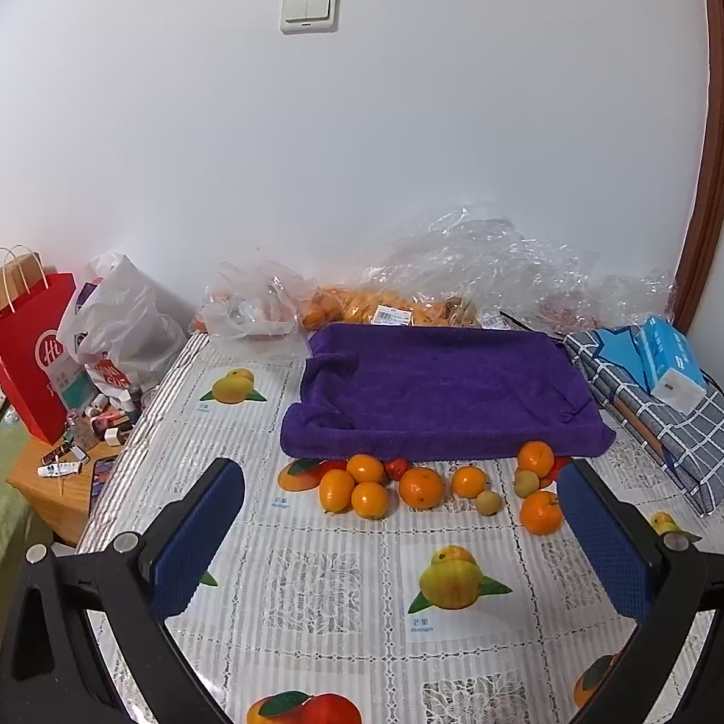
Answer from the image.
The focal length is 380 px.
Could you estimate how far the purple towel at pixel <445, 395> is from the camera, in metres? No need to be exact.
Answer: 0.47 m.
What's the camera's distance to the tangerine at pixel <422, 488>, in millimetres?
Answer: 323 mm.
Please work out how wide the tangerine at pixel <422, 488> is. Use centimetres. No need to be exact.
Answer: 4 cm.
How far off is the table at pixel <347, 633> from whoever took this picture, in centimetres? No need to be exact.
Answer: 23 cm.
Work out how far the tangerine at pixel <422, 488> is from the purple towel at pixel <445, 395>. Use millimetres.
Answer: 164 mm.
